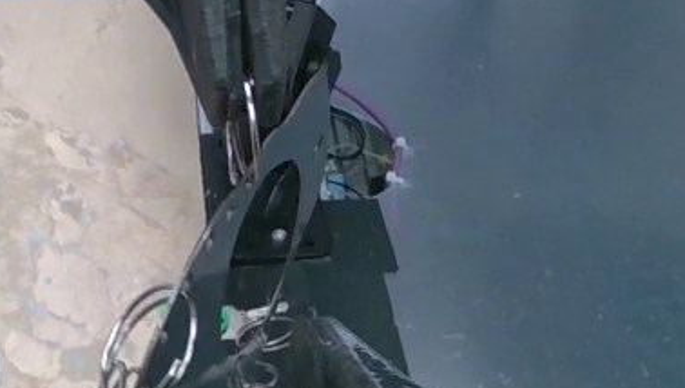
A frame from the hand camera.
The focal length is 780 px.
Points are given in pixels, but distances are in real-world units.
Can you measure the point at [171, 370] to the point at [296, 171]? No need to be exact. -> roughly 44 mm
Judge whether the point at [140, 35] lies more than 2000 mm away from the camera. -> nope
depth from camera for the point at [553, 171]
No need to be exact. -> roughly 628 mm
